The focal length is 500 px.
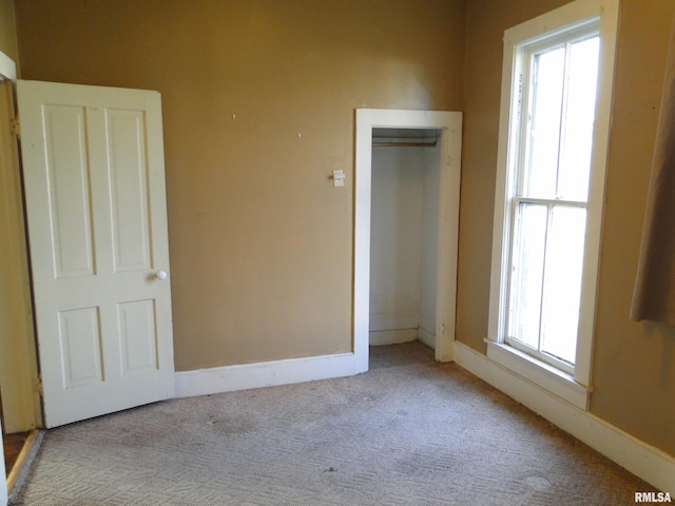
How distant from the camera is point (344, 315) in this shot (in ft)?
12.5

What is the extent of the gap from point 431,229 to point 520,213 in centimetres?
109

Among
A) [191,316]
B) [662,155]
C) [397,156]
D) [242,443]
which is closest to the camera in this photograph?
[662,155]

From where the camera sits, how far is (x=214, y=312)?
11.4 ft

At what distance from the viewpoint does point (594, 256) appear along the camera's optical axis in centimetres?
270

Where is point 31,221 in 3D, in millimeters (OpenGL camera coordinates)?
(-1724, 175, -2814)

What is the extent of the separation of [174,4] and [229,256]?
1.65 metres

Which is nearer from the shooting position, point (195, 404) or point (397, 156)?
point (195, 404)

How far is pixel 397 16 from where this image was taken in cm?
362

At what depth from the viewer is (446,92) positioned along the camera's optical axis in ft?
12.5

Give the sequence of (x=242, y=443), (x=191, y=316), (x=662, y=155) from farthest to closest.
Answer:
(x=191, y=316) → (x=242, y=443) → (x=662, y=155)

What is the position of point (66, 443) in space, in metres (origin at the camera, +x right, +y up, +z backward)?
(-1.54, -1.08, -2.84)

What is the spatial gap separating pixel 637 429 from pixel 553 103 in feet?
6.21

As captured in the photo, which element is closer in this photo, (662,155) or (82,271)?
(662,155)

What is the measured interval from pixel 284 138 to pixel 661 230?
2.31 metres

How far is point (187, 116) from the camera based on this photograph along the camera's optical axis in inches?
128

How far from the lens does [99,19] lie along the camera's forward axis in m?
3.02

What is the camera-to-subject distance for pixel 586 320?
2.77 metres

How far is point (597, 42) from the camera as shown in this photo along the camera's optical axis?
8.93ft

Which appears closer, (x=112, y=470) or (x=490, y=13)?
(x=112, y=470)

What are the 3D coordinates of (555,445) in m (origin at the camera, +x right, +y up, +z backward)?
(1.23, -1.08, -2.82)

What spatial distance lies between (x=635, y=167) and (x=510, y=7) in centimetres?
147

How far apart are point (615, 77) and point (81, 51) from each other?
9.84 feet
